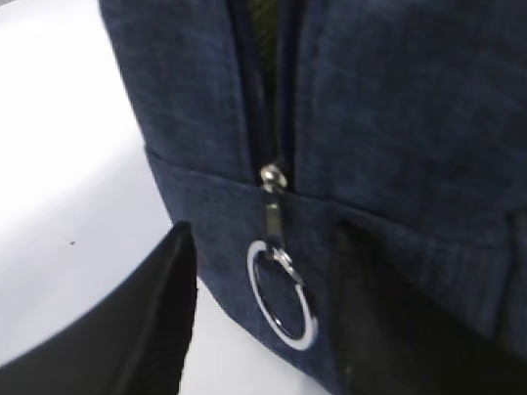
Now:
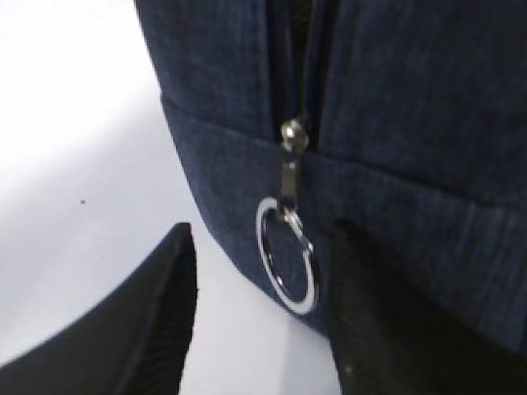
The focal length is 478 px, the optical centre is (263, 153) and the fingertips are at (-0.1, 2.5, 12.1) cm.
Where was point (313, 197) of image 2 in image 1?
[296, 234]
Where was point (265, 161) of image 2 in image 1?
[248, 204]
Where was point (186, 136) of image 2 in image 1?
[171, 184]
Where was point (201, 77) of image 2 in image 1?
[184, 130]
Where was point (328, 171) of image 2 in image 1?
[306, 209]
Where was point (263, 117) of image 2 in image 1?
[243, 163]
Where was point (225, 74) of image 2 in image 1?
[205, 126]
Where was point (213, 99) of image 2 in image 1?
[196, 148]
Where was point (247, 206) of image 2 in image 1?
[231, 246]
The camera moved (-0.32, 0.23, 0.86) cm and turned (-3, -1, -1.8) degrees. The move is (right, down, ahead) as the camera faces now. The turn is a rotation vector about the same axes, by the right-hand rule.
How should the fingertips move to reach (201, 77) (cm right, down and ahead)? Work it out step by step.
In image 1: (184, 130)
Lens distortion: too large to triangulate
Depth by eye: about 11.1 cm
Right of the camera = (x - centre x) * depth / focal length = (201 - 263) * 11.1 / 478 = -1.4 cm
Down from the camera = (y - centre y) * depth / focal length = (77 - 153) * 11.1 / 478 = -1.8 cm
Offset = (right, down, depth) - fingertips = (-1.4, -1.8, 11.1) - (-0.1, 2.5, 12.1) = (-1.3, -4.3, -1.0) cm
Between the fingers? no
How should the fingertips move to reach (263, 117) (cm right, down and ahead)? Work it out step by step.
In image 1: (243, 163)
Lens distortion: small, but the shift is too small to rely on once the turn is undone
Depth by eye: about 10.8 cm
Right of the camera = (x - centre x) * depth / focal length = (263 - 263) * 10.8 / 478 = 0.0 cm
Down from the camera = (y - centre y) * depth / focal length = (117 - 153) * 10.8 / 478 = -0.8 cm
Offset = (right, down, depth) - fingertips = (0.0, -0.8, 10.8) - (-0.1, 2.5, 12.1) = (0.1, -3.3, -1.3) cm
Between the fingers? no
